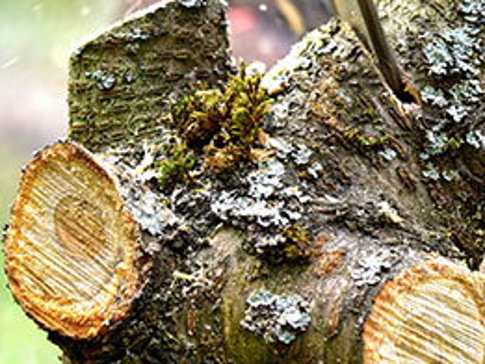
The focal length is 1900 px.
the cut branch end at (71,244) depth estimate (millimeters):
596
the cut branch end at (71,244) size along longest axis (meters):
0.062
